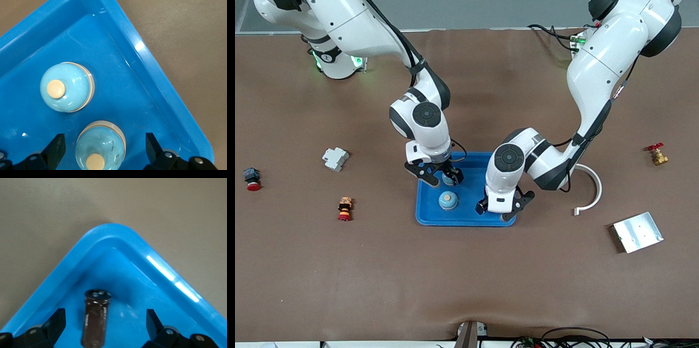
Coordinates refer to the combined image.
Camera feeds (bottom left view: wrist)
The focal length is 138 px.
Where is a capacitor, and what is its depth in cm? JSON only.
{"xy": [95, 318], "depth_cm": 14.4}
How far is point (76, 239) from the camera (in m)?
0.159
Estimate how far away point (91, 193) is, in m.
0.152
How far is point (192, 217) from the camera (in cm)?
16.0
